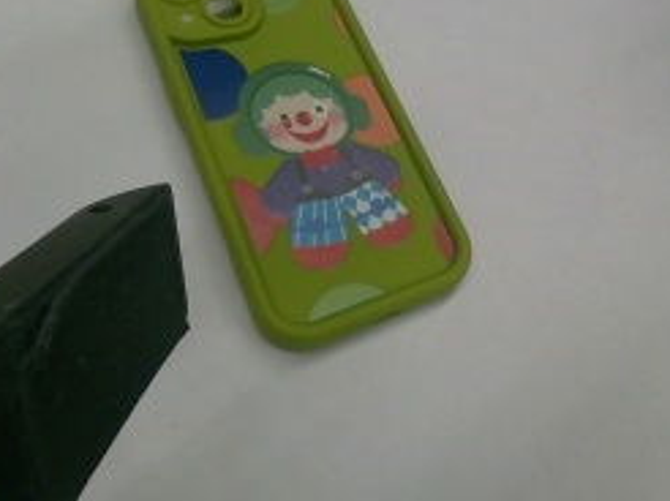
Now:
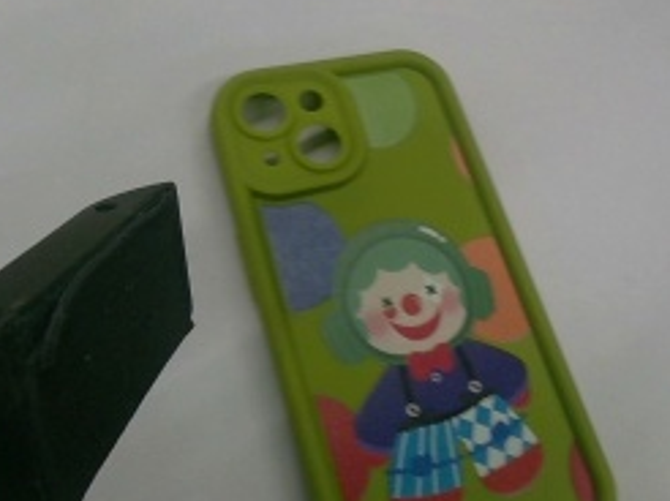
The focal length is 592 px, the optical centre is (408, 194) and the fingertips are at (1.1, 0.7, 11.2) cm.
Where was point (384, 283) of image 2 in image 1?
[281, 103]
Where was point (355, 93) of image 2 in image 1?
out of view
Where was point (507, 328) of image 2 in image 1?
[382, 136]
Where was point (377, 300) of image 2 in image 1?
[276, 115]
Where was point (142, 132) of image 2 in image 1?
[80, 4]
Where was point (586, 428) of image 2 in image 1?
[447, 205]
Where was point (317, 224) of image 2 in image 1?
[225, 62]
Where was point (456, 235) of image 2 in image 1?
[338, 73]
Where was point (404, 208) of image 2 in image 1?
[296, 53]
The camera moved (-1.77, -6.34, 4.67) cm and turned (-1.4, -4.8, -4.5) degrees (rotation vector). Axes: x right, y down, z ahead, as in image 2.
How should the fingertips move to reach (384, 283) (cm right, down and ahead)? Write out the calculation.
Same point in image 1: (281, 103)
Lens distortion: small
With the camera's turn undone = (281, 103) rotated by (1.4, 4.8, 4.5) degrees = (340, 82)
Parallax in y = 82 − 283 = -201 px
Pixels from centre = 82 − 194 = -112 px
Depth = (focal length × move down − pixels from centre × move ahead) / parallax = (592 × (-6.34) − (-112) × 4.67) / (-201) = (-3753.28 − (-523.04)) / (-201) = -3230.24 / (-201) = 16.1 cm
Right of the camera = (x − centre x) × depth / focal length = (384 − 408) × 16.1 / 592 = -0.7 cm
Down from the camera = (y − centre y) × depth / focal length = (283 − 194) × 16.1 / 592 = 2.4 cm
Offset = (right, down, depth) − fingertips = (-0.7, 2.4, 16.1) − (1.1, 0.7, 11.2) = (-1.8, 1.7, 4.9) cm
Between the fingers? no
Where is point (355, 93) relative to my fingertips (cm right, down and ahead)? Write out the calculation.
Same point in image 1: out of view, so can't triangulate
Depth by eye ≈ 18.3 cm
Right of the camera = (x − centre x) × depth / focal length = (355 − 408) × 18.3 / 592 = -1.6 cm
Down from the camera = (y − centre y) × depth / focal length = (93 − 194) × 18.3 / 592 = -3.1 cm
Offset = (right, down, depth) − fingertips = (-1.6, -3.1, 18.3) − (1.1, 0.7, 11.2) = (-2.7, -3.8, 7.1) cm
Between the fingers? no
